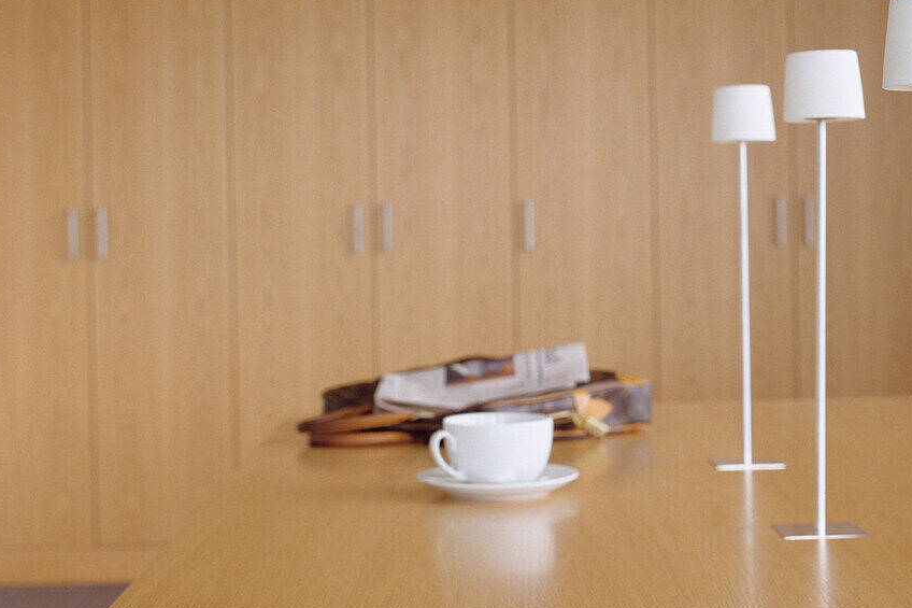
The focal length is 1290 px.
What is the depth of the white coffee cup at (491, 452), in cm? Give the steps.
Edge pixels: (429, 446), (551, 446)
Actual size: about 13.1 cm
Size in the image = 551 - 429 = 122 px
Distance = focal length * actual size / size in the image = 1290 * 13.1 / 122 = 138.5 cm
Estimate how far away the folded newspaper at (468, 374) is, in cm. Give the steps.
Edge pixels: (374, 401), (587, 362)
Actual size: about 30.7 cm
Size in the image = sqrt((587 - 374)^2 + (401 - 362)^2) = 217 px
Distance = focal length * actual size / size in the image = 1290 * 30.7 / 217 = 182.5 cm
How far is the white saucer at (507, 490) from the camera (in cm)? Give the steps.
Edge pixels: (419, 480), (578, 474)
Actual size: about 16.8 cm
Size in the image = sqrt((578 - 419)^2 + (480 - 474)^2) = 159 px
Distance = focal length * actual size / size in the image = 1290 * 16.8 / 159 = 136.3 cm
